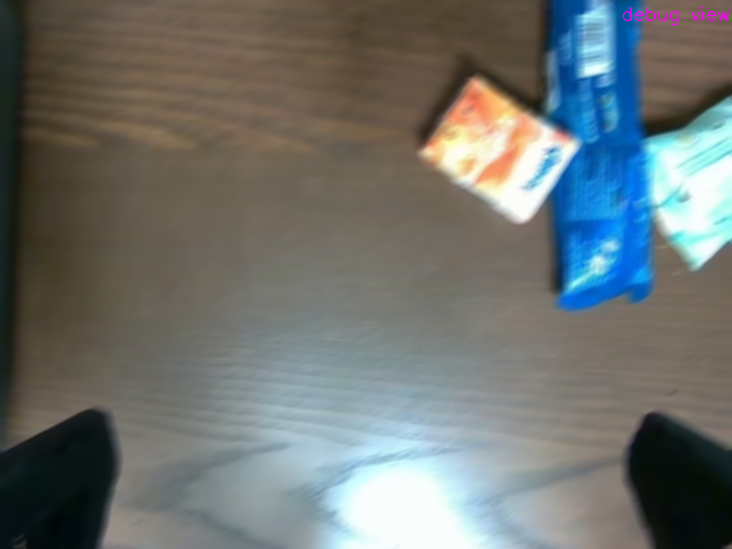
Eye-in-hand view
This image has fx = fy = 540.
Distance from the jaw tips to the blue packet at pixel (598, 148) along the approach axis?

About 22.2 centimetres.

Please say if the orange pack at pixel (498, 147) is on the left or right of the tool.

Should be right.

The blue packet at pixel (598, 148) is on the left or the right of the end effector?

Right.

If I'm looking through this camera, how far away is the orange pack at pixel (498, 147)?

29.9 centimetres.

